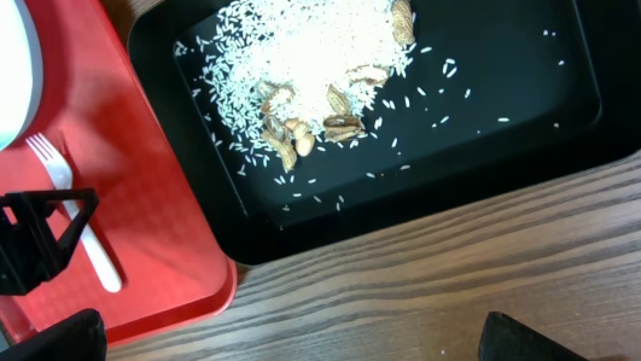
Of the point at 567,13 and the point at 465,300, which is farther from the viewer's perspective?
the point at 465,300

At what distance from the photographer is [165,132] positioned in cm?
26.9

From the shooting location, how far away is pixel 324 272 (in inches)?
12.40

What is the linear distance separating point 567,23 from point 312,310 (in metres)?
0.265

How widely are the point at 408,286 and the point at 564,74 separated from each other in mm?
175

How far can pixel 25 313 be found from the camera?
1.314ft

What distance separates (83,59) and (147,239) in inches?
6.27

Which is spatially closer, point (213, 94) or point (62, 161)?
point (213, 94)

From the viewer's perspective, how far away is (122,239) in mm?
345

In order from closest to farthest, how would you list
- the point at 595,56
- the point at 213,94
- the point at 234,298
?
the point at 595,56
the point at 213,94
the point at 234,298

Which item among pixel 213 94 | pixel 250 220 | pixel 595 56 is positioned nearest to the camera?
pixel 595 56

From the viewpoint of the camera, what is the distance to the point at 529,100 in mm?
250

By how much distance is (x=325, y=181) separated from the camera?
0.951ft

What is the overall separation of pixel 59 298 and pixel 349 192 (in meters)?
0.327

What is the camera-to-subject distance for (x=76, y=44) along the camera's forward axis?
30.0 centimetres

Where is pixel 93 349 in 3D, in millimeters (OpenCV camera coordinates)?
(-52, 39, 86)

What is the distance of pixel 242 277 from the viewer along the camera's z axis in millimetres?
332

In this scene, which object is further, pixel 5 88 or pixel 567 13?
pixel 5 88

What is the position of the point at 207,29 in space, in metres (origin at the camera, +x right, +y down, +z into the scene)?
(-0.082, -0.108, 0.276)

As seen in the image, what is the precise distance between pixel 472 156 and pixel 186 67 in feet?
0.697

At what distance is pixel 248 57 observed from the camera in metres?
0.275

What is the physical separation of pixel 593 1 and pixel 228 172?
249 millimetres

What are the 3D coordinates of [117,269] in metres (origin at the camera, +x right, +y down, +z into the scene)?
(-0.192, 0.085, 0.355)
